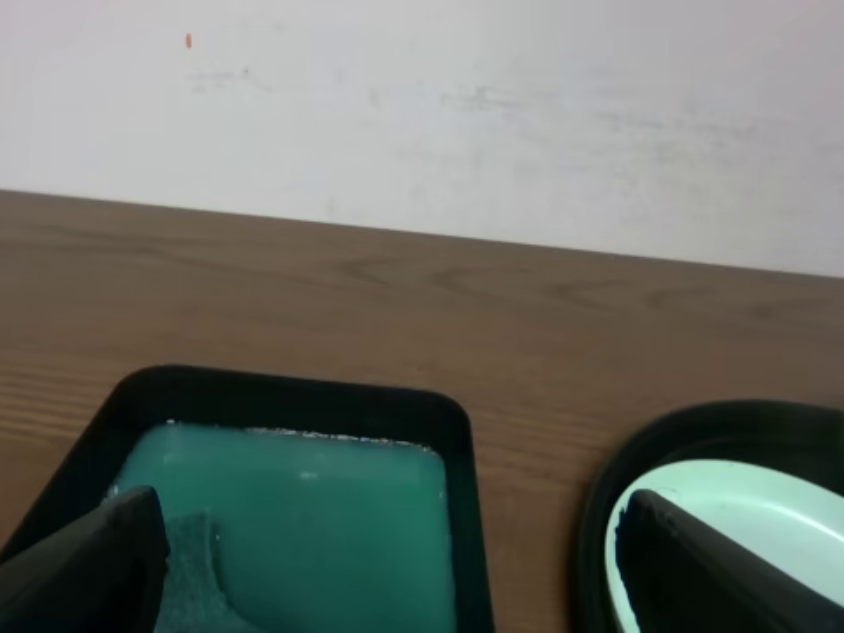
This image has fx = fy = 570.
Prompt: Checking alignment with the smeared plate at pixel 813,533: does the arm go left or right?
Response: Easy: right.

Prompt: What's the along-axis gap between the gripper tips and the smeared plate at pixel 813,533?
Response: Close to 14.6 centimetres.

